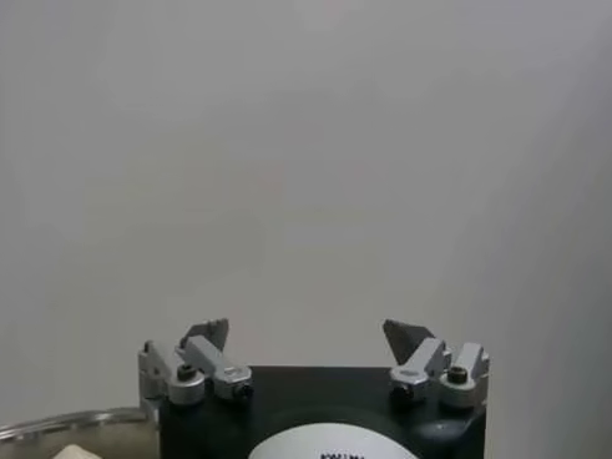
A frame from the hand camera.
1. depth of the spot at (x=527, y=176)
0.717 m
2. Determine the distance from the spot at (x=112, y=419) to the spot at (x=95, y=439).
0.028 m
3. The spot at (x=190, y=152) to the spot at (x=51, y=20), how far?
0.359 m
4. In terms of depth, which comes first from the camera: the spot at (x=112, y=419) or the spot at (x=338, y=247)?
the spot at (x=112, y=419)
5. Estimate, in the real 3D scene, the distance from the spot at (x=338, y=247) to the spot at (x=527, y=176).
0.350 m
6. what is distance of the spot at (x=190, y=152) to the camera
0.718 m
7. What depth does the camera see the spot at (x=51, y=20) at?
0.725 m
